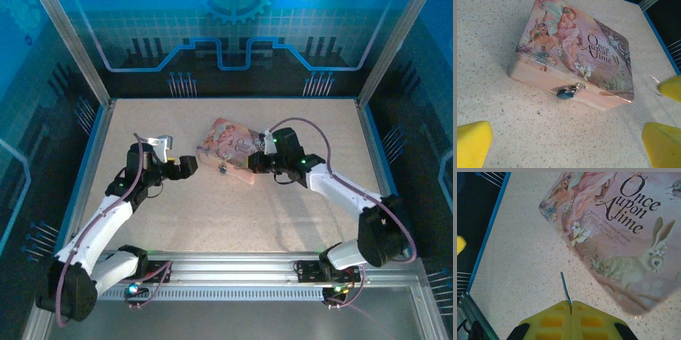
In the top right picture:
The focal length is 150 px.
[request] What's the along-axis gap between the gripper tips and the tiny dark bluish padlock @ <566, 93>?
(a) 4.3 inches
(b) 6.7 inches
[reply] b
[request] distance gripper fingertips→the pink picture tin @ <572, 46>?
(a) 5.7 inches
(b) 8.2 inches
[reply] b
